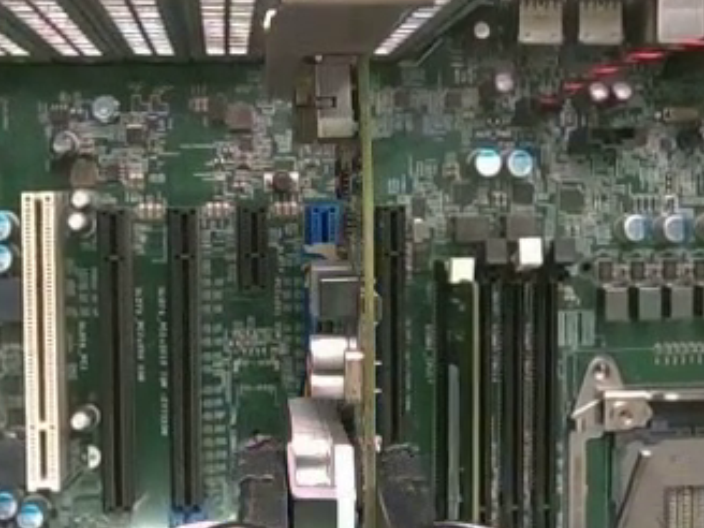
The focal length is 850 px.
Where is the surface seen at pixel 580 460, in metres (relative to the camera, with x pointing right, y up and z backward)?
(0.070, -0.060, -0.270)

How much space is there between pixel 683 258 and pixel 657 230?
13mm

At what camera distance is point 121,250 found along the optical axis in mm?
241

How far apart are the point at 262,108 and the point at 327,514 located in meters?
0.145

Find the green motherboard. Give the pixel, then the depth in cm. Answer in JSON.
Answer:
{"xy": [217, 149], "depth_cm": 24.9}

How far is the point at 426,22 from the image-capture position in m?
0.200

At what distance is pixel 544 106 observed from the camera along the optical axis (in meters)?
0.245

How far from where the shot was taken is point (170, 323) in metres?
0.249

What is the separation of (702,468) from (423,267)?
0.109 metres

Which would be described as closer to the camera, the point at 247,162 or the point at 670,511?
the point at 247,162

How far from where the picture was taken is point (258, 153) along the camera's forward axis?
0.251 meters

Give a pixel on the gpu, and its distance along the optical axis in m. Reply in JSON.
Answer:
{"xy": [323, 479], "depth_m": 0.140}

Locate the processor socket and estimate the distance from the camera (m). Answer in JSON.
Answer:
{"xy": [677, 479], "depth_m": 0.275}

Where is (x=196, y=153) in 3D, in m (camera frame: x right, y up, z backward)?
(-0.047, 0.033, -0.248)

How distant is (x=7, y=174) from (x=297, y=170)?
0.282 feet

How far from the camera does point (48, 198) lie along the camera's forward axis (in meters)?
0.231

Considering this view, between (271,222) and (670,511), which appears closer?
(271,222)

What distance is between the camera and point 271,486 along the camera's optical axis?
5.47 inches

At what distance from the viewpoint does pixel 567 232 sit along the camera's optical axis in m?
0.266
